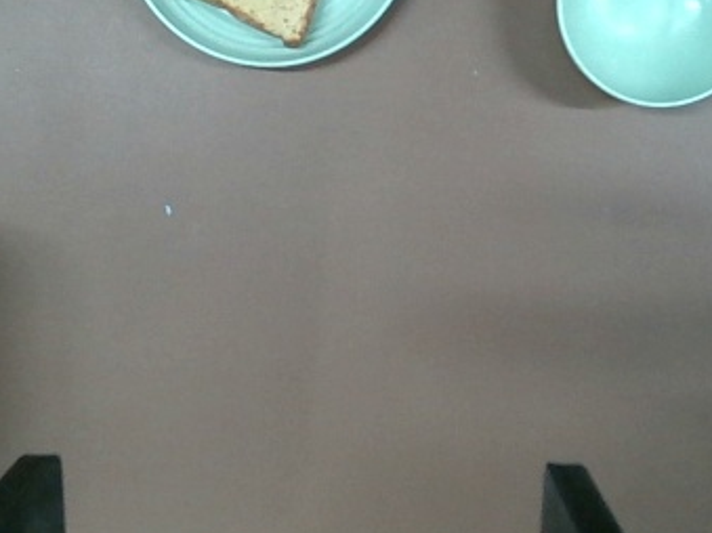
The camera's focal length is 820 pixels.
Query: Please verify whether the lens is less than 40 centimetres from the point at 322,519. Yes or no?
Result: No.
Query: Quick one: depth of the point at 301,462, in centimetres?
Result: About 61.2 centimetres from the camera.
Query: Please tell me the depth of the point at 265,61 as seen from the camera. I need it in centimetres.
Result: The point at 265,61 sits about 54.6 centimetres away.
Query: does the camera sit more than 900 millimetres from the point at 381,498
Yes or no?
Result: No.
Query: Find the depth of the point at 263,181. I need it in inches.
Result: 22.7 inches from the camera.
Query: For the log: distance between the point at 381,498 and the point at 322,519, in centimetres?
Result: It's about 4.7 centimetres.
